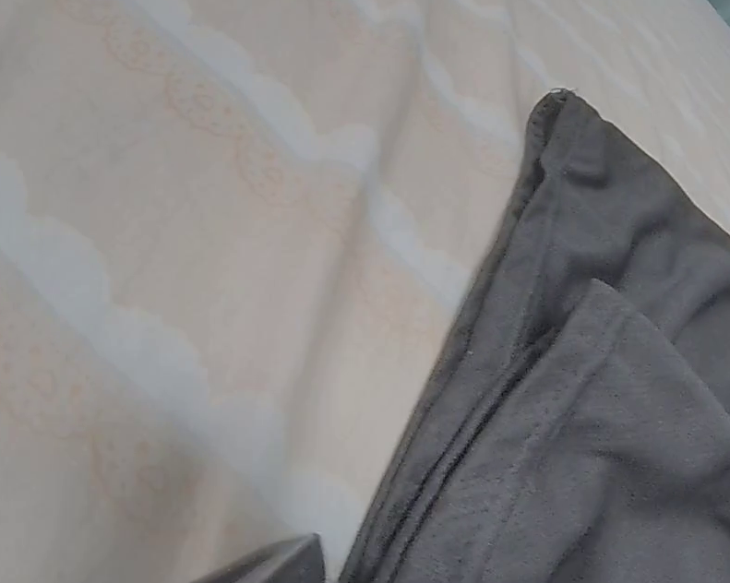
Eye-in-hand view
In this image, the depth of the spot at <189, 154> is roughly 5.1 inches.
The scene depth at the spot at <317, 342> is 4.8 inches.
The distance from the camera to the spot at <342, 254> is 5.3 inches.
Checking the spot at <402, 411> against the spot at <137, 548>, the one with less depth is the spot at <137, 548>.
